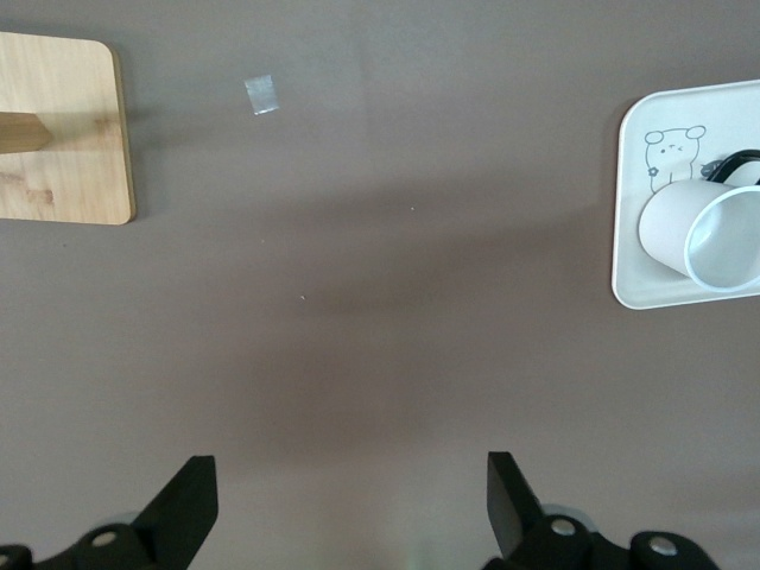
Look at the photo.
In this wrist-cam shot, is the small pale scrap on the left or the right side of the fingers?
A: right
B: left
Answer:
B
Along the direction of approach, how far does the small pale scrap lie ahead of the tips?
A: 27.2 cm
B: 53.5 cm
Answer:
A
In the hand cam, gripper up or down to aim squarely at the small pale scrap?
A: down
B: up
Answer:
B
